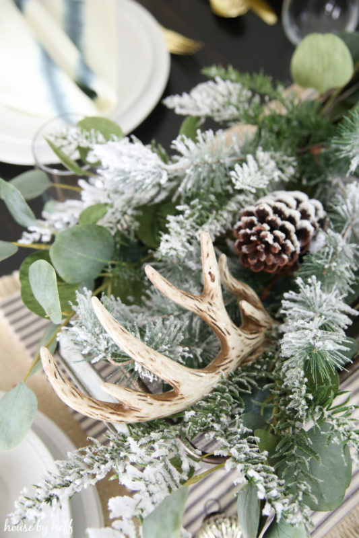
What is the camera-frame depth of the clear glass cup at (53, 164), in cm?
46.9
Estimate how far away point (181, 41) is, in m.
0.704
